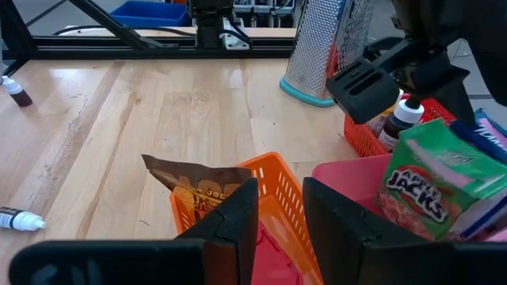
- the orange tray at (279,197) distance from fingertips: 17.4 cm
